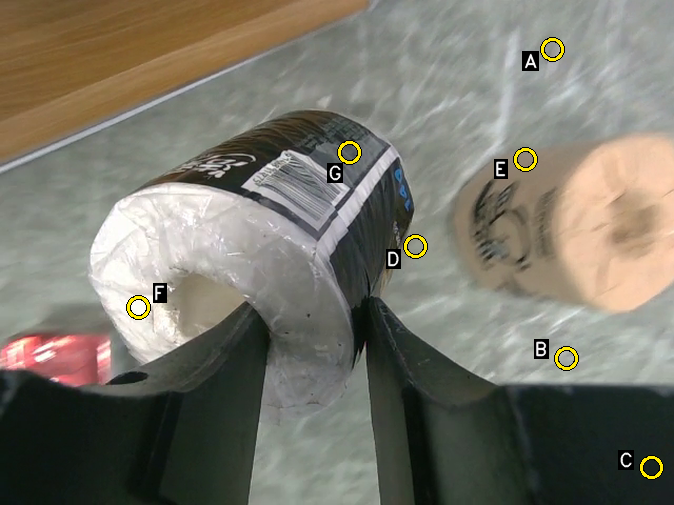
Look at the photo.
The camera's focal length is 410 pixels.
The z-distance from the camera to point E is 11 inches.
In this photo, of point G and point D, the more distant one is point D.
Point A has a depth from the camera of 13 inches.
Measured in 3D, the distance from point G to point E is 7 inches.
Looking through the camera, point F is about 5 inches away.
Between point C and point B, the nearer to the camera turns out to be point C.
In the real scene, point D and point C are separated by 12 inches, point to point.
